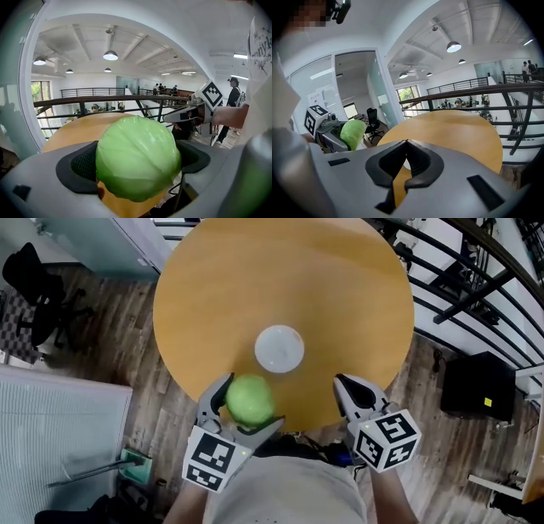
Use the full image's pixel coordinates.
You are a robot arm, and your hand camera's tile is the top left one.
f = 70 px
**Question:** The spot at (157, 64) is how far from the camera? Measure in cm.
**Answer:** The spot at (157, 64) sits about 550.8 centimetres away.

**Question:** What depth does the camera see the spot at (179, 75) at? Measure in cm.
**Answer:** Estimated at 555.5 centimetres.

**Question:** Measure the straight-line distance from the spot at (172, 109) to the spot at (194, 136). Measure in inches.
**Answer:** They're about 97.7 inches apart.

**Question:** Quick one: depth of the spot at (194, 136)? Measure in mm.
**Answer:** Close to 1501 millimetres.

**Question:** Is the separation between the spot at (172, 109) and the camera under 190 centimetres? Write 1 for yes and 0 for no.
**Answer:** 0

